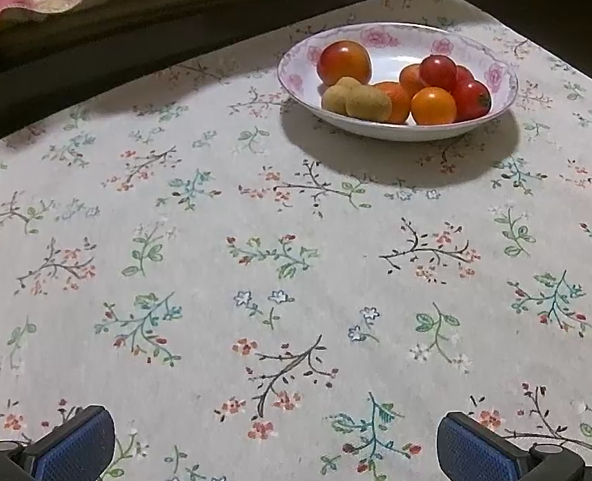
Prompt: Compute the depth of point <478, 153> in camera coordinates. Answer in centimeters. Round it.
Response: around 35 centimeters

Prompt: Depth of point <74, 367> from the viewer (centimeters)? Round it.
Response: around 23 centimeters

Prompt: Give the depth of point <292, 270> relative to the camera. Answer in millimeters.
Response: around 278 millimeters

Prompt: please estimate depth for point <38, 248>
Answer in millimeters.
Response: around 300 millimeters

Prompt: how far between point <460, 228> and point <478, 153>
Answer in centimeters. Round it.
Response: around 8 centimeters

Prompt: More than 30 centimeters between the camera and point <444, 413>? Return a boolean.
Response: false

